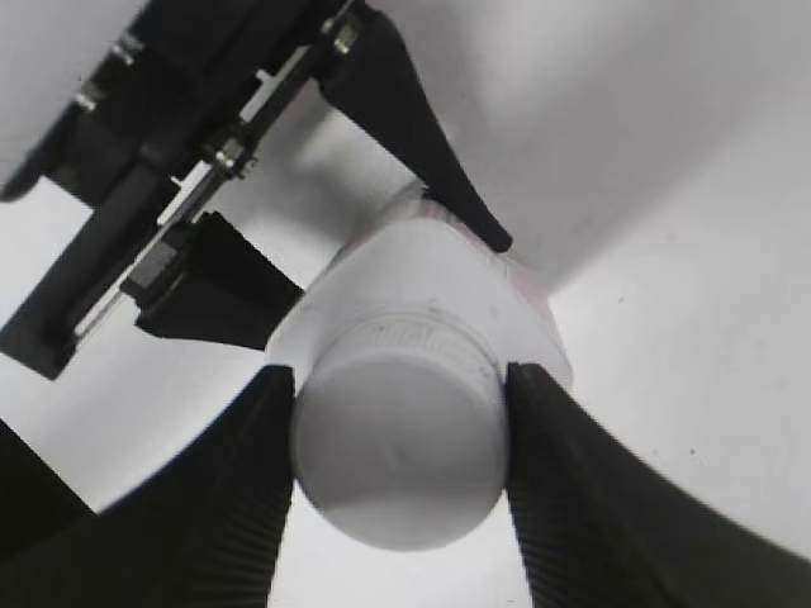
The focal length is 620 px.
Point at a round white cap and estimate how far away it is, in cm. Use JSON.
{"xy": [401, 421], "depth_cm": 10.7}
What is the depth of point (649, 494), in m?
0.076
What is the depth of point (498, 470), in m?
0.108
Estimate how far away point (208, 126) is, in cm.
13.1
